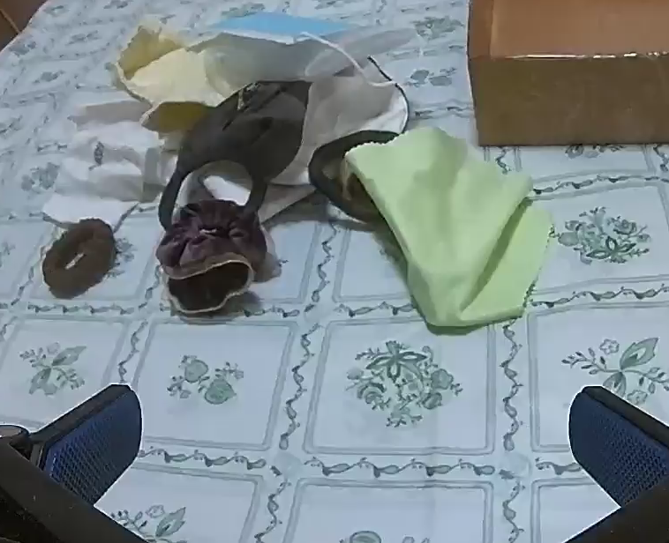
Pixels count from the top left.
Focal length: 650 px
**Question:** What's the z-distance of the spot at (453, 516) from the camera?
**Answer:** Around 25.1 centimeters.

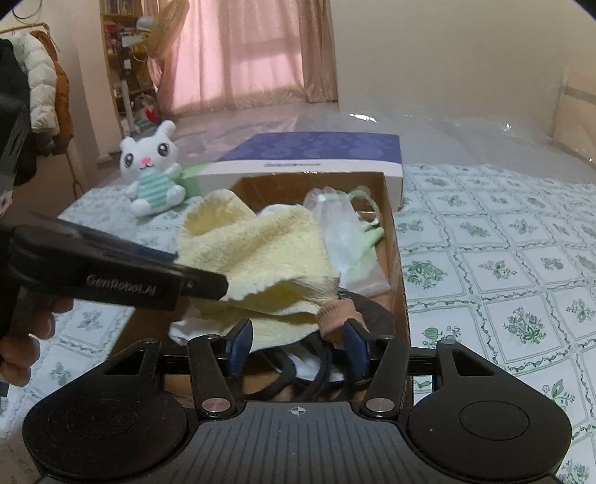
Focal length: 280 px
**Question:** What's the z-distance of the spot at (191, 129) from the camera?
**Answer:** Around 142.1 centimeters.

